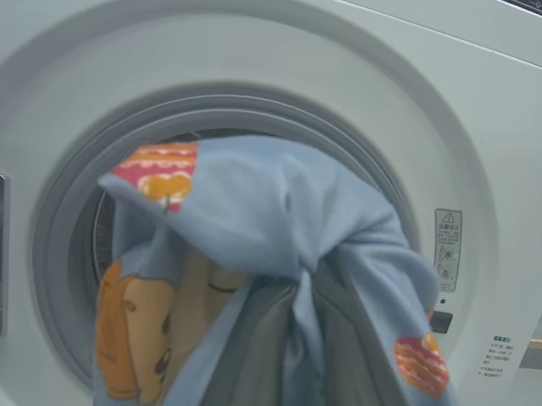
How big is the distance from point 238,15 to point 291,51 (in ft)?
0.144

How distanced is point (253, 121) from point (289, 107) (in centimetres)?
3.0

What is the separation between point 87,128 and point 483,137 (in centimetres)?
30.6

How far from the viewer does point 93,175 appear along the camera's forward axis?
273mm

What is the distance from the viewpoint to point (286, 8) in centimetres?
23.9

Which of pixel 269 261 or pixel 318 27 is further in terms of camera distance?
pixel 318 27

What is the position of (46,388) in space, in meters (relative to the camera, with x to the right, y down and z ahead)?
(-0.204, 0.169, 0.330)

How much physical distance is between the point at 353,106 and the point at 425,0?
9.2 cm

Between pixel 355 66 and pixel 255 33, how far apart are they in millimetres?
78

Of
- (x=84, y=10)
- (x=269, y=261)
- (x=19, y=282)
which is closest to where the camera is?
(x=269, y=261)

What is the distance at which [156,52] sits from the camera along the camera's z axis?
0.821 ft

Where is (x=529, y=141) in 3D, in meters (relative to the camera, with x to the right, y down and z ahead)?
(0.217, -0.052, 0.267)

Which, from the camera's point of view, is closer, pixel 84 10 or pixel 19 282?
pixel 84 10

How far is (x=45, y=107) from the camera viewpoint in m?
0.259

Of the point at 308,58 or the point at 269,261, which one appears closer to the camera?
the point at 269,261

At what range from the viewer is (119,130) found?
26.5cm

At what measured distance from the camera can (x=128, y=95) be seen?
25.9cm

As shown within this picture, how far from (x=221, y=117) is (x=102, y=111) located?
0.084 meters

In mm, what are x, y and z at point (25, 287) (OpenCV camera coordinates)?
(-201, 69, 301)

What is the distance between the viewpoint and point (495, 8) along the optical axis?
24.2 cm

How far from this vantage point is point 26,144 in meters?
0.267

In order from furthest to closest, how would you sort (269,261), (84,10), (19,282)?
(19,282)
(84,10)
(269,261)

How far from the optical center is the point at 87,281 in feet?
1.075
